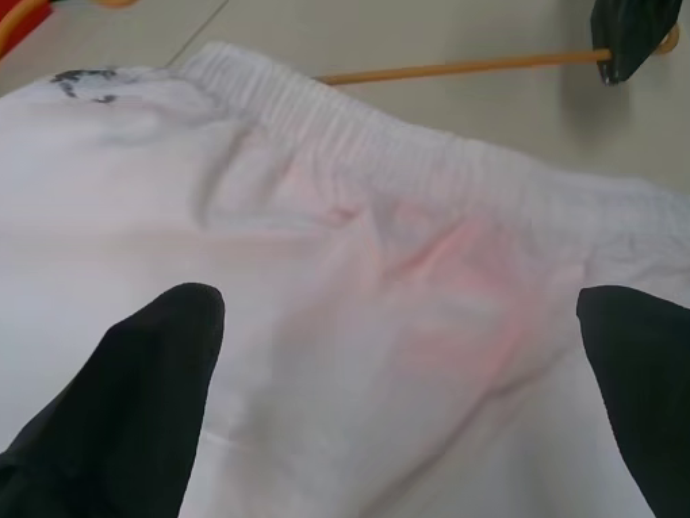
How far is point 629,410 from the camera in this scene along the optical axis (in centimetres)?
8.2

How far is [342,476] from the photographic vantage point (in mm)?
146

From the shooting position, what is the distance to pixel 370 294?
18.3cm

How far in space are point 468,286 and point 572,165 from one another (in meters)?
0.087

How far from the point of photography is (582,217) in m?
0.201

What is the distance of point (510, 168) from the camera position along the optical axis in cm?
22.8

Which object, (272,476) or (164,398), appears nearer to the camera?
(164,398)

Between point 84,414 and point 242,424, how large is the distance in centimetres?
10.2

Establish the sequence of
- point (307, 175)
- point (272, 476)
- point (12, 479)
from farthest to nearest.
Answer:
point (307, 175) > point (272, 476) > point (12, 479)

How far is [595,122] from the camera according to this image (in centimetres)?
24.4

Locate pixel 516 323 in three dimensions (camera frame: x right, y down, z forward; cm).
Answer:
(5.5, 2.1, 17.0)

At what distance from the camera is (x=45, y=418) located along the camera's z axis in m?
0.061

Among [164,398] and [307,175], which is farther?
[307,175]

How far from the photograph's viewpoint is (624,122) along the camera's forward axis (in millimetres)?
239

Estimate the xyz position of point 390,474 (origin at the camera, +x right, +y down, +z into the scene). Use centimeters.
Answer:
(1.2, 5.9, 14.5)

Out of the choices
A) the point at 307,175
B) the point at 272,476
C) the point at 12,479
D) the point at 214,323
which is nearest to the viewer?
the point at 12,479

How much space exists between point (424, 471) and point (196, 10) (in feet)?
1.419

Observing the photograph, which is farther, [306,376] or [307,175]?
[307,175]

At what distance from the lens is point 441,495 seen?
0.139 metres

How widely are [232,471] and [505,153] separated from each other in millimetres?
171

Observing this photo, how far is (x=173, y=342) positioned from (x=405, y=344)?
0.104m

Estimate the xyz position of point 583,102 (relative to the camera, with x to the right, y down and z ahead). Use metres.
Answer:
(0.116, -0.076, 0.256)

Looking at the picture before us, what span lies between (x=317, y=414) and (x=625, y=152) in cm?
17.2
